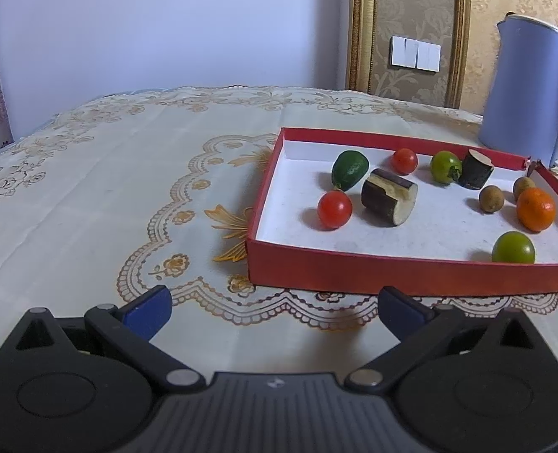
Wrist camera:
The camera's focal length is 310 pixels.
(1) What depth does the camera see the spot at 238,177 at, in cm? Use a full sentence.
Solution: The distance between the lens and the spot at 238,177 is 29.5cm.
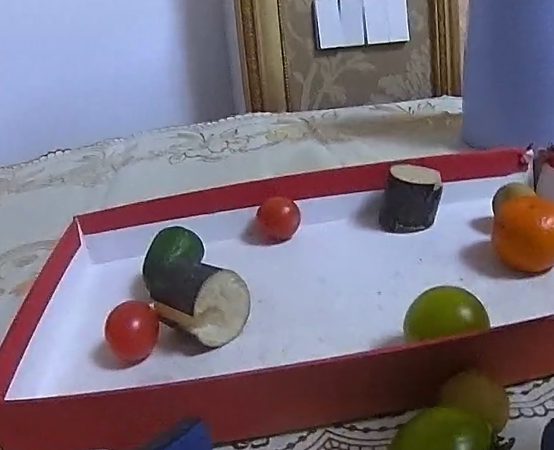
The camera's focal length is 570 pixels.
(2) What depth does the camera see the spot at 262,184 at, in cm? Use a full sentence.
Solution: The distance between the lens and the spot at 262,184 is 36.4cm.
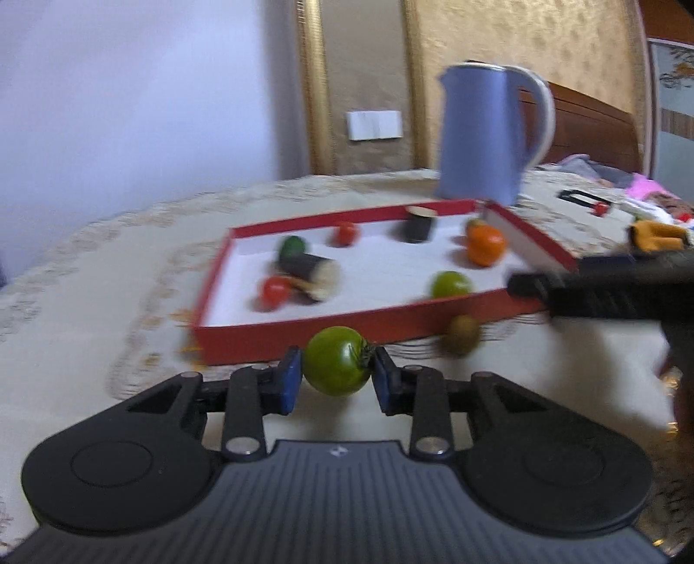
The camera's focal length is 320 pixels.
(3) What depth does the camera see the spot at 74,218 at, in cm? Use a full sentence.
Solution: The distance between the lens and the spot at 74,218 is 78.6cm.
